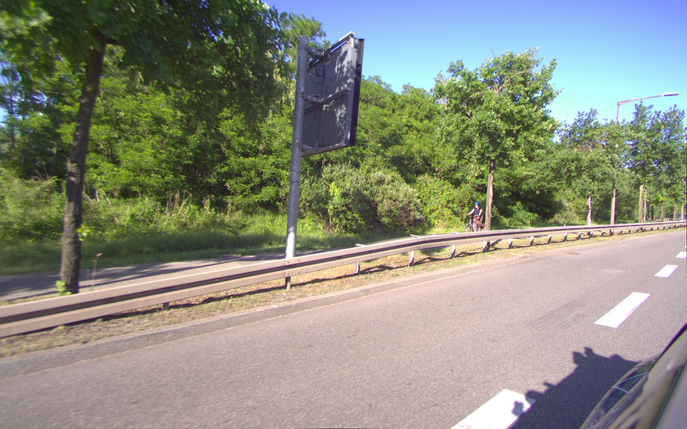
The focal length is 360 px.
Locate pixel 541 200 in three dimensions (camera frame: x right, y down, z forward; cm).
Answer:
(1932, -97, 3390)

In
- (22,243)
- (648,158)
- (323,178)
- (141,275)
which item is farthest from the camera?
(648,158)

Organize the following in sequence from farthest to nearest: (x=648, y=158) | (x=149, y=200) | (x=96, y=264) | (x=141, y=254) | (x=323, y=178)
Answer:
(x=648, y=158) > (x=323, y=178) > (x=149, y=200) > (x=141, y=254) > (x=96, y=264)

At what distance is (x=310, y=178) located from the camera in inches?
632

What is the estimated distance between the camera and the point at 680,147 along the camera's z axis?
2516cm

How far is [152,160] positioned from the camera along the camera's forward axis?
1250 cm

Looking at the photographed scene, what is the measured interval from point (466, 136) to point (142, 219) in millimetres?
12667

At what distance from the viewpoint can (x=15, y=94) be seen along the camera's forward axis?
17.4 feet

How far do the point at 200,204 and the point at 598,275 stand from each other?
1423cm

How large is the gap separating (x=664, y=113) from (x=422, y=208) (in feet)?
74.5

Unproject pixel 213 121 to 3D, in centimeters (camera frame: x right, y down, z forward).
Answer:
(-239, -163, 675)

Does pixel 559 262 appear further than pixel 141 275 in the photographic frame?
Yes

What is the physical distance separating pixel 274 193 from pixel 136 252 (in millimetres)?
9078

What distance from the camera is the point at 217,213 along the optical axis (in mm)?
14856

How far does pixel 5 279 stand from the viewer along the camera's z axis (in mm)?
6177

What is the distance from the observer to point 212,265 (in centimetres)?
808

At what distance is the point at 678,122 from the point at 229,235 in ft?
107

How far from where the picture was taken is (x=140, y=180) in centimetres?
1254

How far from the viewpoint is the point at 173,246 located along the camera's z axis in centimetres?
984

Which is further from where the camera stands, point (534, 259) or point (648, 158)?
point (648, 158)

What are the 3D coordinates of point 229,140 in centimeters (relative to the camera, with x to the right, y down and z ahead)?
(-451, -278, 1470)

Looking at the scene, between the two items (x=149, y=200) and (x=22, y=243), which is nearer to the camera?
(x=22, y=243)

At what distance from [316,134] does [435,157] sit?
662 inches
